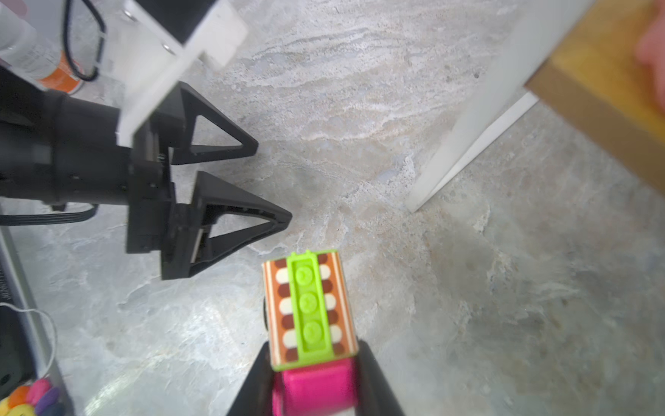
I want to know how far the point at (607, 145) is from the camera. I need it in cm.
~8.1 centimeters

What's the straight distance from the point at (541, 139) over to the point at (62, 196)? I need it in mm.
~361 millimeters

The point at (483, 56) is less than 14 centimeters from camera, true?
nope

